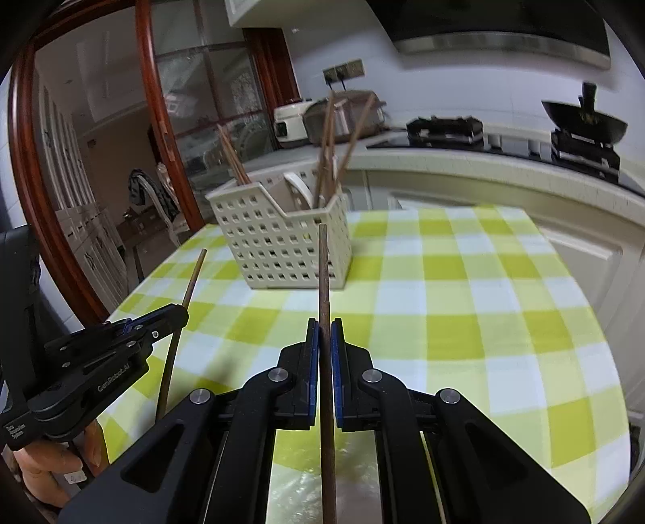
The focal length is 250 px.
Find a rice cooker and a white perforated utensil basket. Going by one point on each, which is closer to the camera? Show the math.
Rice cooker: pixel (290, 129), depth ≈ 103.9 cm
White perforated utensil basket: pixel (272, 242), depth ≈ 28.8 cm
Comparison: 28.8 < 103.9
Closer to the camera: white perforated utensil basket
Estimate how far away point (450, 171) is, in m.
0.437
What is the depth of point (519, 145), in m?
0.440
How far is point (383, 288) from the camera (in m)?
0.295
